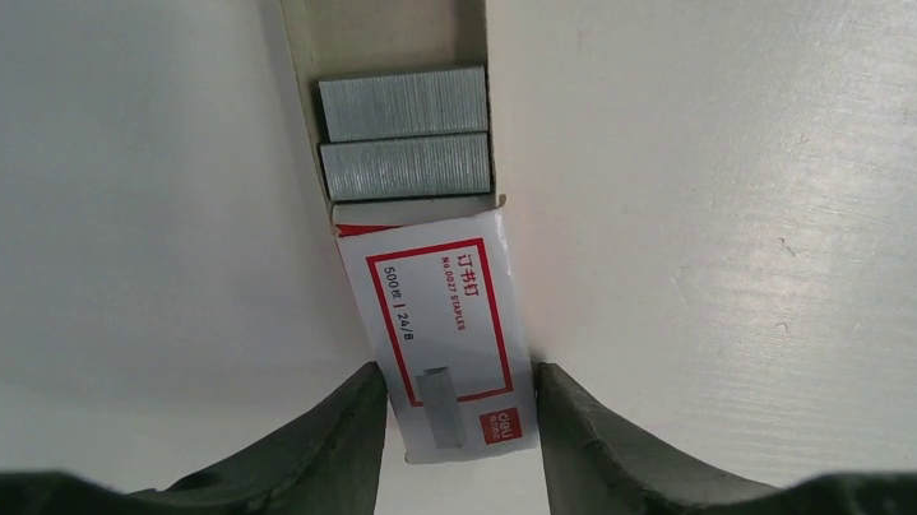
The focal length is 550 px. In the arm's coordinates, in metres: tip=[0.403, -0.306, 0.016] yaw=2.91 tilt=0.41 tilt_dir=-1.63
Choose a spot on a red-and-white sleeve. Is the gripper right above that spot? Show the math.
Red-and-white sleeve: pixel (447, 320)
Spot straight below the gripper: (461, 374)
Offset right in the image ~ -0.002 m
Offset up in the image ~ 0.023 m
Image right, in the arm's axes = (cos(yaw), sin(yaw)) = (cos(2.91), sin(2.91)) = (-0.973, 0.230)
Image up, in the arm's axes = (-sin(yaw), cos(yaw)) = (-0.230, -0.973)
Move = offset right * image right + offset up * image up = -0.002 * (-0.973, 0.230) + 0.023 * (-0.230, -0.973) = (-0.003, -0.023) m
New position = tip + move = (0.403, -0.306) + (-0.003, -0.023) = (0.400, -0.329) m
Length of the move = sqrt((-0.003)**2 + (-0.023)**2) = 0.023 m
Lined up (within 0.02 m)? 0.023 >= 0.02, so no
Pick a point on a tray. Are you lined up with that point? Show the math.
Tray: pixel (384, 31)
Spot straight below the gripper: (461, 374)
Offset right in the image ~ -0.015 m
Offset up in the image ~ 0.084 m
Image right, in the arm's axes = (cos(yaw), sin(yaw)) = (cos(2.91), sin(2.91)) = (-0.973, 0.230)
Image up, in the arm's axes = (-sin(yaw), cos(yaw)) = (-0.230, -0.973)
Move = offset right * image right + offset up * image up = -0.015 * (-0.973, 0.230) + 0.084 * (-0.230, -0.973) = (-0.005, -0.085) m
New position = tip + move = (0.403, -0.306) + (-0.005, -0.085) = (0.398, -0.391) m
Length of the move = sqrt((-0.005)**2 + (-0.085)**2) = 0.085 m
Lined up (within 0.02 m)? 0.085 >= 0.02, so no
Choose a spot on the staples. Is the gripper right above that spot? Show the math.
Staples: pixel (406, 167)
Spot straight below the gripper: (461, 374)
Offset right in the image ~ -0.011 m
Offset up in the image ~ 0.058 m
Image right, in the arm's axes = (cos(yaw), sin(yaw)) = (cos(2.91), sin(2.91)) = (-0.973, 0.230)
Image up, in the arm's axes = (-sin(yaw), cos(yaw)) = (-0.230, -0.973)
Move = offset right * image right + offset up * image up = -0.011 * (-0.973, 0.230) + 0.058 * (-0.230, -0.973) = (-0.003, -0.059) m
New position = tip + move = (0.403, -0.306) + (-0.003, -0.059) = (0.400, -0.365) m
Length of the move = sqrt((-0.003)**2 + (-0.059)**2) = 0.059 m
Lined up (within 0.02 m)? 0.059 >= 0.02, so no
